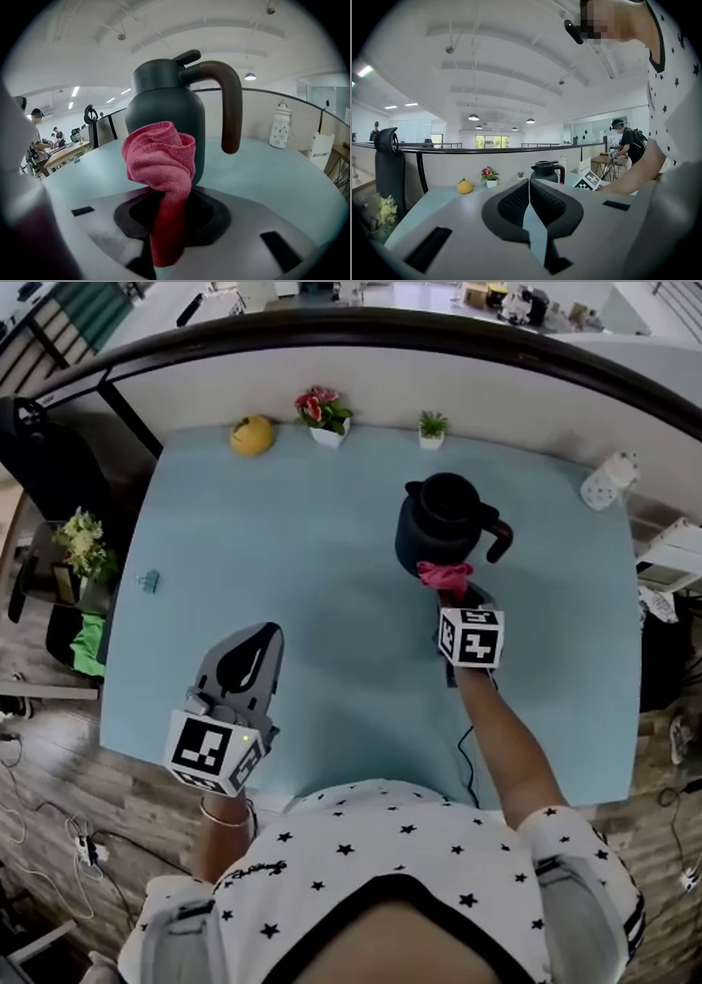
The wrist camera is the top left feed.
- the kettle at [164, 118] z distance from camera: 90 millimeters
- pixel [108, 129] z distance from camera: 731 millimeters
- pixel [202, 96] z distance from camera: 361 millimeters
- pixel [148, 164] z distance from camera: 85 millimeters
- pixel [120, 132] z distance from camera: 690 millimeters
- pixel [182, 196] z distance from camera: 78 millimeters
